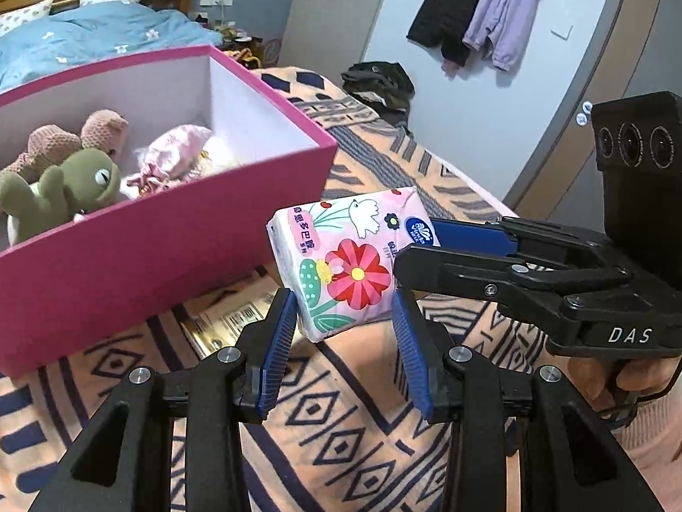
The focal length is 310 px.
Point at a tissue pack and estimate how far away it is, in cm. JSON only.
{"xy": [334, 250], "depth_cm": 11.9}
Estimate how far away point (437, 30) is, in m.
1.244
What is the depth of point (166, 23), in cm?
114.3
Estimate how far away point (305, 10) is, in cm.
188.8
